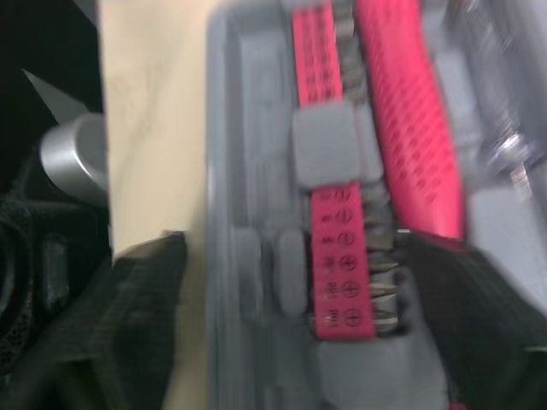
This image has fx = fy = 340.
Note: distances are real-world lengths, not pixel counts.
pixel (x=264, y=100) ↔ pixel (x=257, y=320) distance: 3.3 in
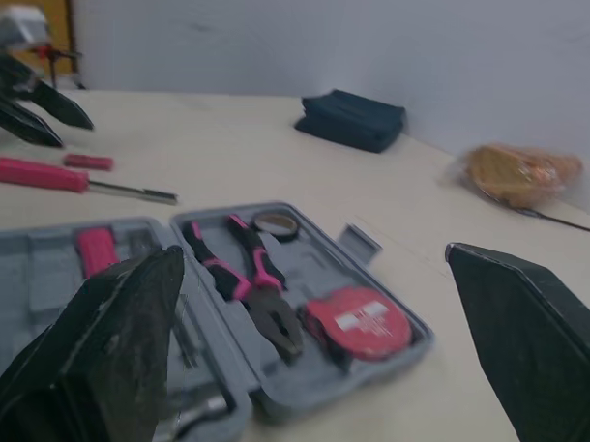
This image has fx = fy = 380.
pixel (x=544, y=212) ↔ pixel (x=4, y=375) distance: 25.4 in
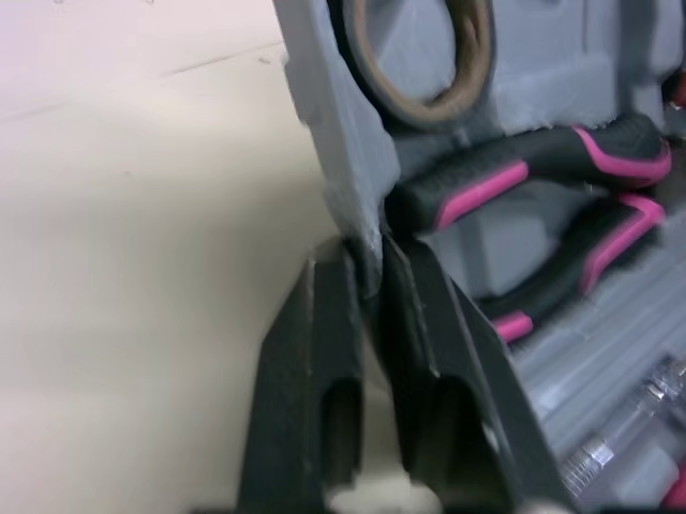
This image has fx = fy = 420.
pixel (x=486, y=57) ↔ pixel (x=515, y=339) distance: 2.7 in
